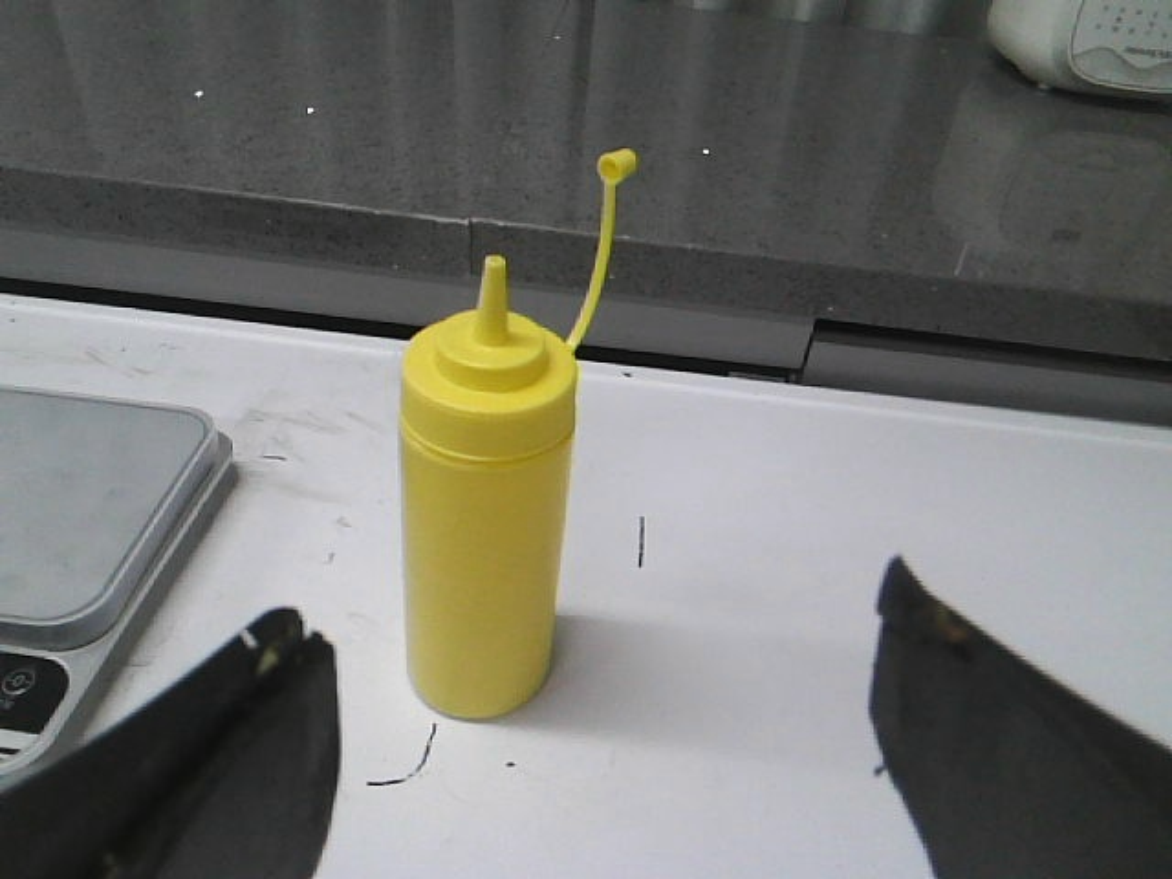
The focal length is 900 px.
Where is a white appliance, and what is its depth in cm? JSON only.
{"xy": [1081, 37], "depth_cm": 81.3}
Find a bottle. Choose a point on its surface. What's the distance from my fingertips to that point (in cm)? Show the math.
Where the fingertips would meet: at (603, 666), depth ≈ 11.7 cm
Bottle: at (486, 531), depth ≈ 31.3 cm
Forward = object depth − fingertip depth = 31.3 − 11.7 = 19.6 cm
Right of the fingertips ≈ -3.6 cm
Down from the fingertips ≈ 0.7 cm
Straight-line distance = √(forward² + right² + down²) = √(19.6² + (-3.6)² + 0.7²) = 19.9 cm
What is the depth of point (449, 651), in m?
0.36
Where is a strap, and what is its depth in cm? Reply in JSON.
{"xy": [618, 169], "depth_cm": 31.1}
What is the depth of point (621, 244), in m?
0.55
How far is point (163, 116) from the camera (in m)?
0.63
